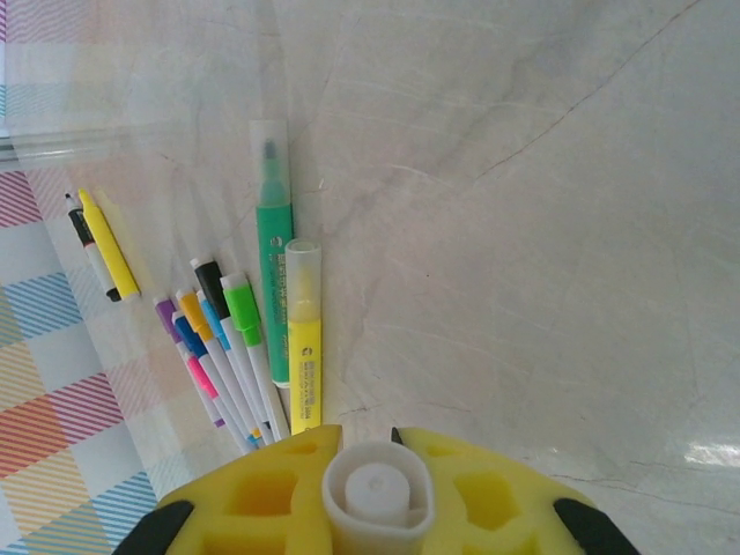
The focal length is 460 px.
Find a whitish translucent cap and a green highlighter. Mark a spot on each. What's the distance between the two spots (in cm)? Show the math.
Whitish translucent cap: at (372, 493), depth ≈ 6.7 cm
Green highlighter: at (274, 266), depth ≈ 20.5 cm
Difference in the image plane ≈ 5.6 cm
Depth difference = 20.5 − 6.7 = 13.8 cm
Distance = √(difference in the image plane² + depth difference²) = √(5.6² + 13.8²) = 14.9 cm
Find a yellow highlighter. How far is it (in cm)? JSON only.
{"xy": [303, 335], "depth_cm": 20.6}
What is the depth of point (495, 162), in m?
0.13
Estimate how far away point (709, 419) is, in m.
0.11
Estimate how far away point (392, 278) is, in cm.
17.0
